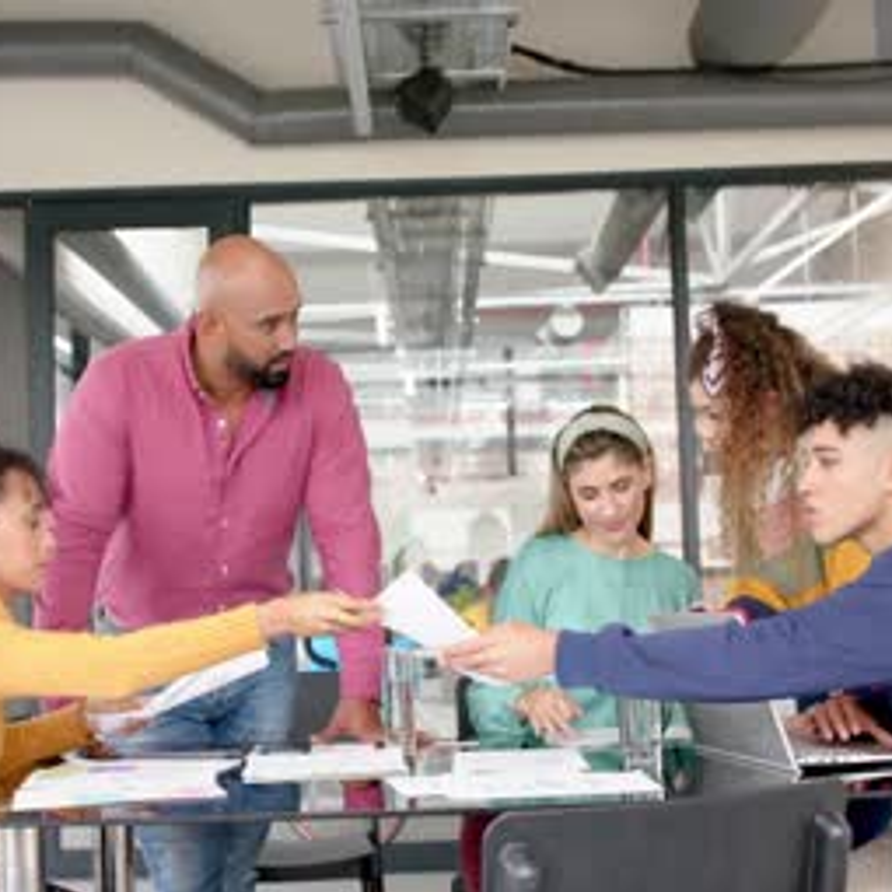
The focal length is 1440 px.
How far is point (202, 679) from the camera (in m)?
2.088
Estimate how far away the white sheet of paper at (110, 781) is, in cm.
177.4
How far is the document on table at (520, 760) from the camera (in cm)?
187.9
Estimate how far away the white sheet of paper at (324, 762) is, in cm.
188.7
